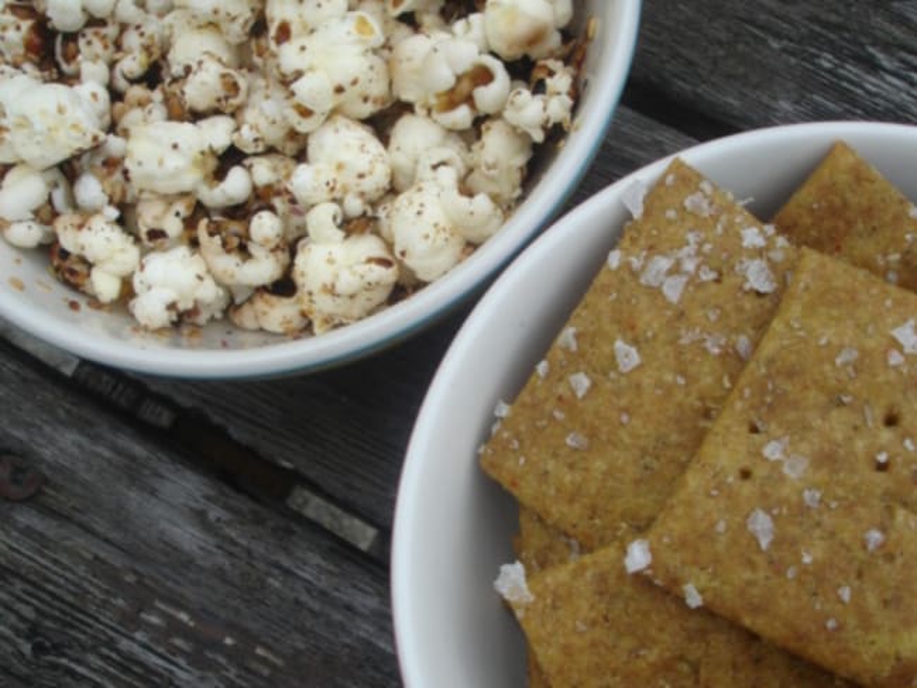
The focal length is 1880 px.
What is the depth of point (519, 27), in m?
0.39
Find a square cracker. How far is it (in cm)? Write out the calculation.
Location: (642, 363)
Edges: (546, 520), (738, 205)
Span in the image = √((738 - 546)² + (520 - 205)²) = 369 px
Real span ≈ 7.3 cm
Distance from the camera = focal length × real span / span in the image = 1880 × 7.3 / 369 = 37.2 cm
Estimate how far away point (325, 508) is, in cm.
45.1
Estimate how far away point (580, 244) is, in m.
0.38
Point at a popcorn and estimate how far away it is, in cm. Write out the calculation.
Location: (340, 271)
Edges: (325, 203), (353, 322)
Span in the image = √((353 - 325)² + (322 - 203)²) = 122 px
Real span ≈ 2.5 cm
Distance from the camera = focal length × real span / span in the image = 1880 × 2.5 / 122 = 38.5 cm
